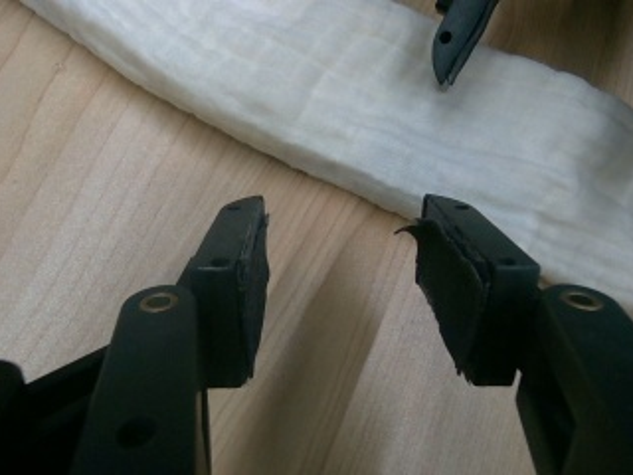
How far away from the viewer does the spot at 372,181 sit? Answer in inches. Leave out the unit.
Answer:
5
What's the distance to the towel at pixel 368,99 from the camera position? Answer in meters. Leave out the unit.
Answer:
0.14
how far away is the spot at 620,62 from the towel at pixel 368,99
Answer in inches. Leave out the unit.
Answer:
5
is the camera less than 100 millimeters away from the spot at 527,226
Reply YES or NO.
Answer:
NO
